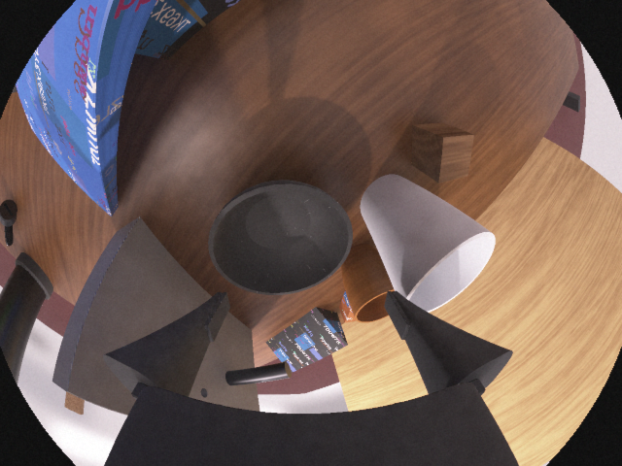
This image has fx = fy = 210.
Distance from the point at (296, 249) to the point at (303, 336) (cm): 15
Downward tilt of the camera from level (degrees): 50
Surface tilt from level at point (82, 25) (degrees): 35
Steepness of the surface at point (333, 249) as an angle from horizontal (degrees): 68
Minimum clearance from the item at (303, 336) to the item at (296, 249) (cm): 9
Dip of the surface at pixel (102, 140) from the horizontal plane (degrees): 90
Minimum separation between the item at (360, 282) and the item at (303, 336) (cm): 7
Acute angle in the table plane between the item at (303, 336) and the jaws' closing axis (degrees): 49
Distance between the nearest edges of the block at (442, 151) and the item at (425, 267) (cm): 1
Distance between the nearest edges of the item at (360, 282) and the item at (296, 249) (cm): 2
